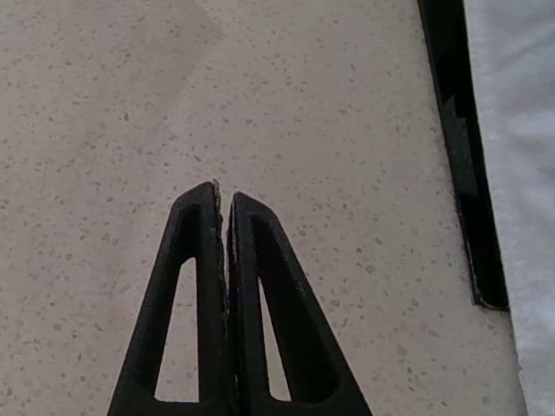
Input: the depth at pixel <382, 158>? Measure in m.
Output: ~0.338 m
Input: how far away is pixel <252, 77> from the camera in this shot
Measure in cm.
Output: ~35.4 cm
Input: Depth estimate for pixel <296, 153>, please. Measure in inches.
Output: ~13.2 in
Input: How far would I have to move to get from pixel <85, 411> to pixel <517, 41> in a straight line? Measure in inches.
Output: ~11.4 in
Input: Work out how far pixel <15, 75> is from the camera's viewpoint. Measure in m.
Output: ~0.340 m
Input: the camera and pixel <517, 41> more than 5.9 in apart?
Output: Yes
